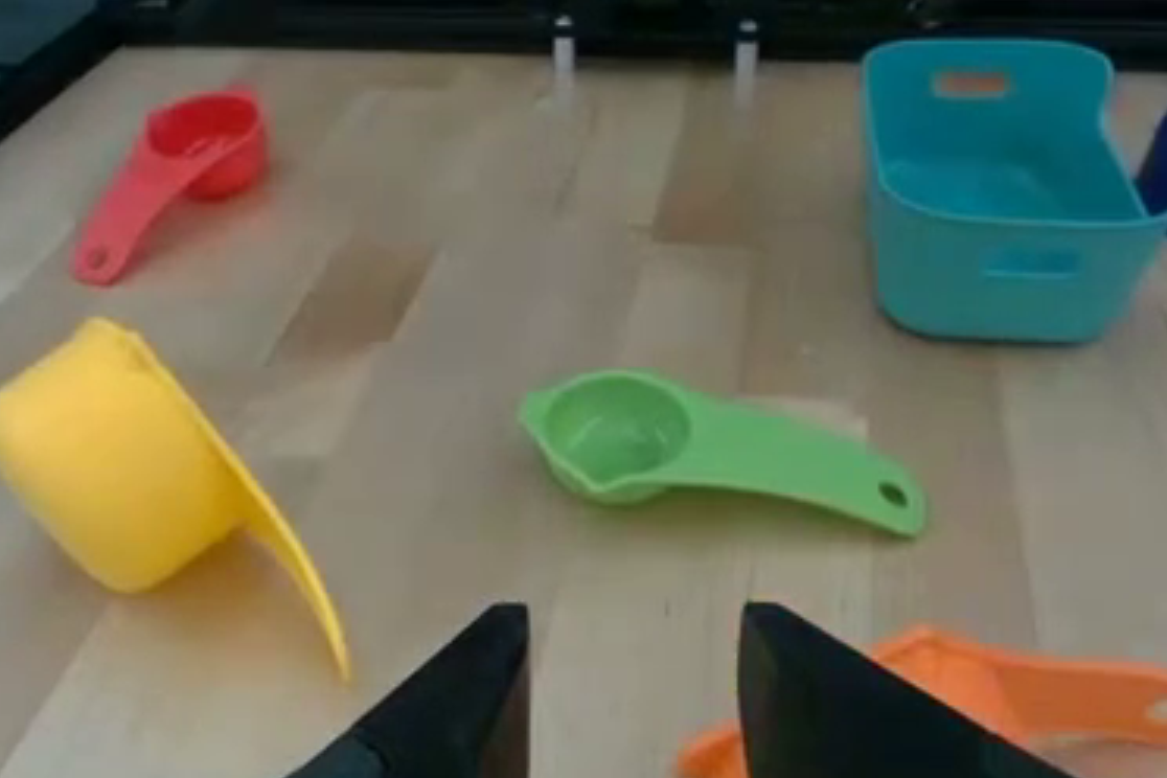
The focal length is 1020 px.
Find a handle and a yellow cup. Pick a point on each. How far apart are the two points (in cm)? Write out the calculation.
Handle: at (760, 453), depth: about 33.1 cm
Yellow cup: at (120, 465), depth: about 28.3 cm
Difference in the image plane: about 18.9 cm
Depth difference = 33.1 - 28.3 = 4.8 cm
Distance = sqrt(difference in the image plane^2 + depth difference^2) = sqrt(18.9^2 + 4.8^2) = 19.5 cm
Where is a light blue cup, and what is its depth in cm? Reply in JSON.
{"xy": [1017, 233], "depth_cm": 35.9}
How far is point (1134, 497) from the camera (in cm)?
33.2
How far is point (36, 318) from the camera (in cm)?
44.8
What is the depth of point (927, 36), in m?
0.572
